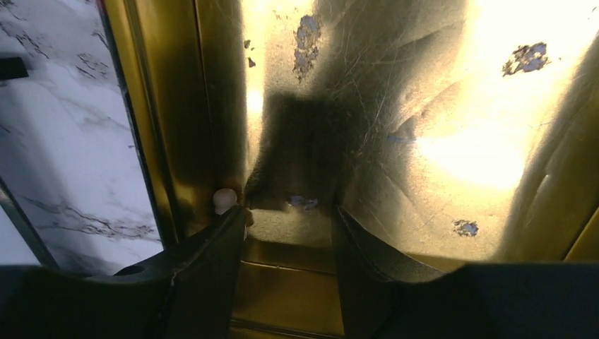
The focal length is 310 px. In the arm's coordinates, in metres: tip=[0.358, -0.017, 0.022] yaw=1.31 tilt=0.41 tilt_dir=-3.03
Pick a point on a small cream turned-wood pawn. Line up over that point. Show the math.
Small cream turned-wood pawn: at (225, 195)
Spot straight below the gripper: (289, 204)
Gap right in the image ≈ -0.030 m
Gap up in the image ≈ 0.008 m
Image right, in the arm's axes = (cos(yaw), sin(yaw)) = (cos(1.31), sin(1.31)) = (0.258, 0.966)
Image up, in the arm's axes = (-sin(yaw), cos(yaw)) = (-0.966, 0.258)
Move = gap right * image right + gap up * image up = -0.030 * (0.258, 0.966) + 0.008 * (-0.966, 0.258) = (-0.015, -0.027) m
New position = tip + move = (0.358, -0.017) + (-0.015, -0.027) = (0.343, -0.044) m
Length of the move = sqrt((-0.015)^2 + (-0.027)^2) = 0.031 m
Lined up to begin with (within 0.02 m)? 0.031 >= 0.02, so no
